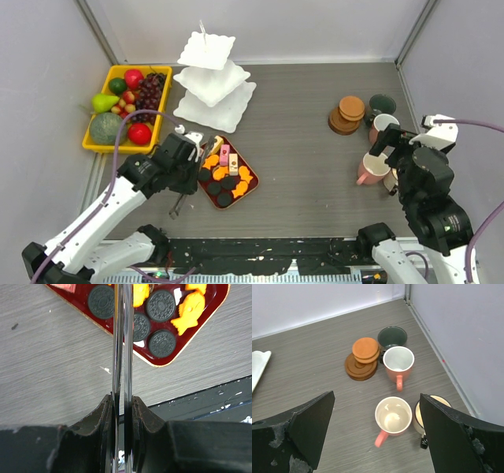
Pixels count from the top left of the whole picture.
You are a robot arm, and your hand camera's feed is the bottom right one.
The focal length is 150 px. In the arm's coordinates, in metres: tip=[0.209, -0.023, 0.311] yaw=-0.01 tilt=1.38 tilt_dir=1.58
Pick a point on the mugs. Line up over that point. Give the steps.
Mugs: at (398, 361)
Going straight down, the gripper lands at: (389, 432)
Offset right in the picture ≈ 0.031 m
Offset up in the picture ≈ 0.205 m
Picture right, in the arm's axes = (cos(yaw), sin(yaw)) = (cos(-0.01), sin(-0.01)) = (1.000, -0.010)
Picture up, in the arm's axes = (-sin(yaw), cos(yaw)) = (0.010, 1.000)
Move = offset right × picture right + offset up × picture up = 0.031 × (1.000, -0.010) + 0.205 × (0.010, 1.000) = (0.033, 0.205) m
New position = tip + move = (0.209, -0.023) + (0.033, 0.205) = (0.242, 0.182) m
Length of the move = √(0.033² + 0.205²) = 0.208 m
Lined up to begin with (within 0.02 m)? 0.208 ≥ 0.02, so no
